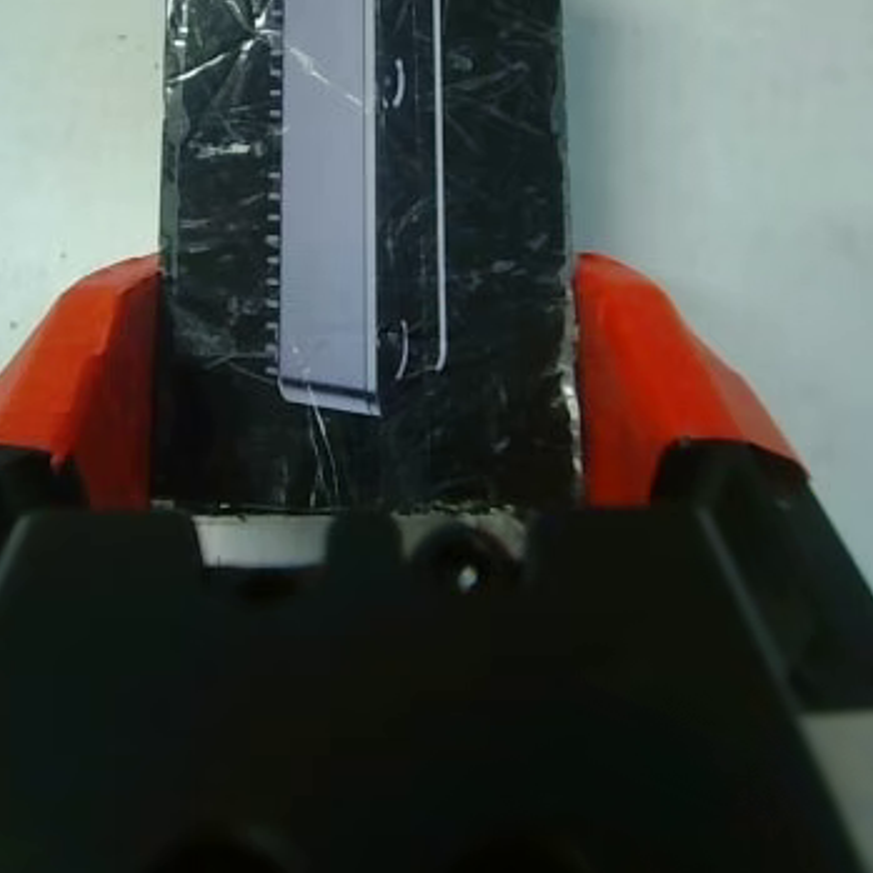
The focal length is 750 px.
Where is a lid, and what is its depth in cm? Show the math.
Position in the image: (358, 91)
Edges: (166, 121), (561, 113)
Size in pixels = √((561 - 166)² + (121 - 113)²) = 395 px
Real size ≈ 5.8 cm
Depth = focal length × real size / size in pixels = 750 × 5.8 / 395 = 11.0 cm
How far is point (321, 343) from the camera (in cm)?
10.6
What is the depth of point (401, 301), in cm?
10.6
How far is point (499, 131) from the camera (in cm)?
10.7
